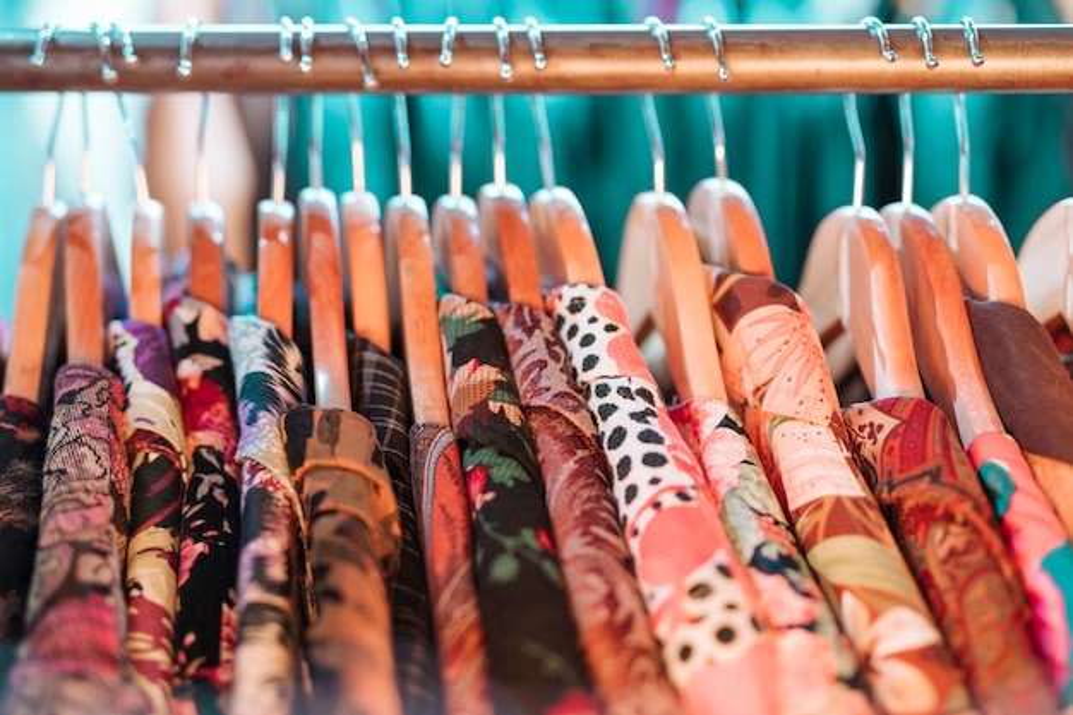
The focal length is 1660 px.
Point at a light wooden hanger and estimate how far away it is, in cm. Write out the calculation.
Position in the image: (671, 271)
Opposite edges: (647, 21), (688, 398)
Apparent size = √((688 − 647)² + (398 − 21)²) = 379 px
Physical size ≈ 16.1 cm
Depth = focal length × physical size ÷ apparent size = 1660 × 16.1 ÷ 379 = 70.5 cm
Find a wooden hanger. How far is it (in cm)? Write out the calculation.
Position in the image: (323, 276)
Opposite edges: (312, 98), (333, 407)
Apparent size = √((333 − 312)² + (407 − 98)²) = 310 px
Physical size ≈ 13.0 cm
Depth = focal length × physical size ÷ apparent size = 1660 × 13.0 ÷ 310 = 69.6 cm
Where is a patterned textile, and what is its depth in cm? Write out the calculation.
Position in the image: (206, 504)
Opposite edges: (206, 306), (206, 700)
Apparent size = 700 − 306 = 394 px
Physical size ≈ 15.0 cm
Depth = focal length × physical size ÷ apparent size = 1660 × 15.0 ÷ 394 = 63.2 cm
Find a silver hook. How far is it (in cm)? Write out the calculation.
Position in the image: (715, 100)
Opposite edges: (713, 18), (722, 179)
Apparent size = √((722 − 713)² + (179 − 18)²) = 161 px
Physical size ≈ 7.5 cm
Depth = focal length × physical size ÷ apparent size = 1660 × 7.5 ÷ 161 = 77.3 cm
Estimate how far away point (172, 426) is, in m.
0.66
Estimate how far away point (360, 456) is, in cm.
61.3
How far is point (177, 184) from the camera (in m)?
1.01
